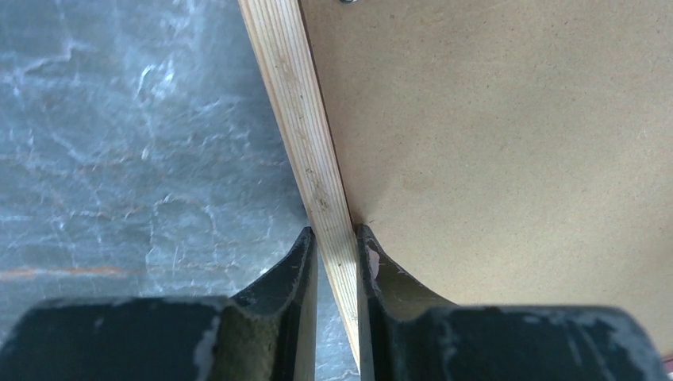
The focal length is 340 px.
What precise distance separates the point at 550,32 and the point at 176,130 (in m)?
0.139

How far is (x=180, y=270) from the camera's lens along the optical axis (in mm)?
159

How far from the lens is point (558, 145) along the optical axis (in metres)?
0.150

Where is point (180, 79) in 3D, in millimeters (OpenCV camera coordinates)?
(-54, -38, 115)

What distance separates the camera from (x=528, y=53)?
0.408 ft

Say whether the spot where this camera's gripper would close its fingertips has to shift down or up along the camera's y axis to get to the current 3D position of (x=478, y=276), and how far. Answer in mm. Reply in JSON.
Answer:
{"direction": "down", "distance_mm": 29}

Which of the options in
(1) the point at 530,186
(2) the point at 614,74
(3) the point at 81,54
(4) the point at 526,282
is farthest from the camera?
(4) the point at 526,282

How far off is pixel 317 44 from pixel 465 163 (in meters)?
0.080

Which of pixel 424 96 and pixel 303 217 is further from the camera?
pixel 303 217

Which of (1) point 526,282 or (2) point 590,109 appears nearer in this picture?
(2) point 590,109

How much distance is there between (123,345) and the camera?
0.103 ft

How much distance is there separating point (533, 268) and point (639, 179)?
0.068m

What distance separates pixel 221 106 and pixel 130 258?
84mm

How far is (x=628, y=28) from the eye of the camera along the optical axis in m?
0.124

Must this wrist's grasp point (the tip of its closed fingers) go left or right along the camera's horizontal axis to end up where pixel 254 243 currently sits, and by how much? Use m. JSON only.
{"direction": "left", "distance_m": 0.038}

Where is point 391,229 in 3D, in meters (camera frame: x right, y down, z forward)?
(0.024, 0.018, 0.164)

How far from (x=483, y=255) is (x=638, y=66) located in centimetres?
10.5

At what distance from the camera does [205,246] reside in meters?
0.154

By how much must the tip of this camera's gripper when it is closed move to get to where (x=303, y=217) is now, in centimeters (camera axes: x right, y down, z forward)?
(-1.5, -0.7, 0.4)

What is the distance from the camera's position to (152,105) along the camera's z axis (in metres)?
0.118

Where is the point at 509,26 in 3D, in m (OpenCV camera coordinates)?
(0.058, -0.057, 0.118)

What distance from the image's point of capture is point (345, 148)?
0.453ft

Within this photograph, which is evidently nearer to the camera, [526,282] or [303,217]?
[303,217]

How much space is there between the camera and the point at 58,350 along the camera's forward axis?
0.031 metres

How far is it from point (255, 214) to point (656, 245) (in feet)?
0.749

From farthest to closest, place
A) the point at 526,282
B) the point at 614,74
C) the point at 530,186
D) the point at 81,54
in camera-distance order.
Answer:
the point at 526,282
the point at 530,186
the point at 614,74
the point at 81,54

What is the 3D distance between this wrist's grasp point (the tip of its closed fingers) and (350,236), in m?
0.012
